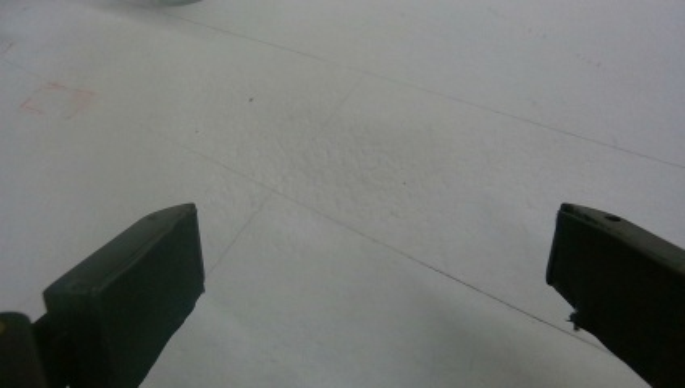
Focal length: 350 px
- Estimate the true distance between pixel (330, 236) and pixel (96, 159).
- about 0.143 m
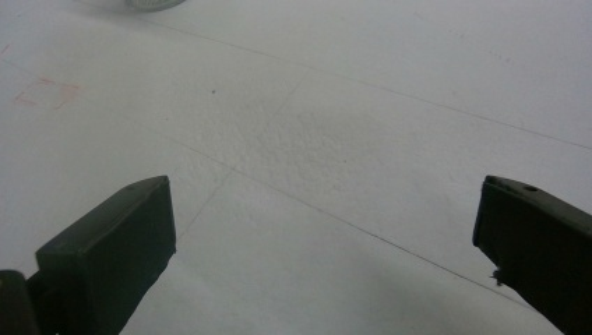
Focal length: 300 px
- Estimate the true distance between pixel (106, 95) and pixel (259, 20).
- about 0.132 m
